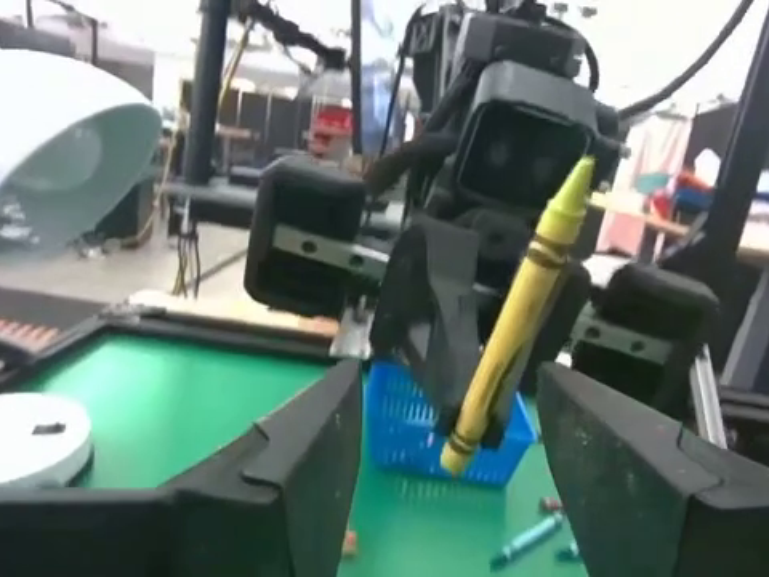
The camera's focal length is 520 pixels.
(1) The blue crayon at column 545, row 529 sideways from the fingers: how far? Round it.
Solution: Right: 10 cm.
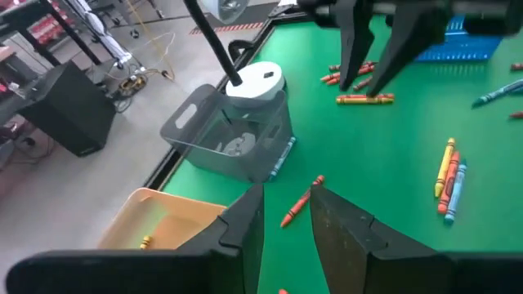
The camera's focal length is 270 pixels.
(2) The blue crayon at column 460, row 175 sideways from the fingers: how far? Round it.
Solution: Right: 23 cm.
